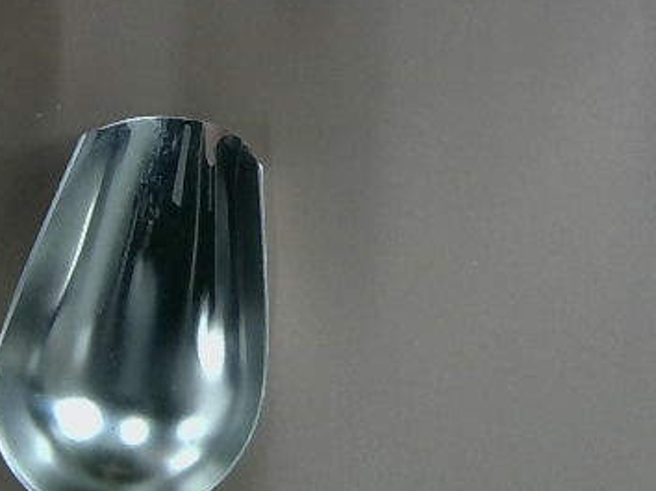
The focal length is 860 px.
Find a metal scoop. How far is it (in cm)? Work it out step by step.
Pixel: (126, 373)
Edges: (7, 323), (258, 407)
Size in the image = sqrt((258 - 7)**2 + (407 - 323)**2) = 265 px
Physical size ~ 9.6 cm
Distance from the camera = focal length * physical size / size in the image = 860 * 9.6 / 265 = 31.2 cm
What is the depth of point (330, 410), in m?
0.352
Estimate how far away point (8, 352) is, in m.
0.310
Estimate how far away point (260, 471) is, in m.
0.351
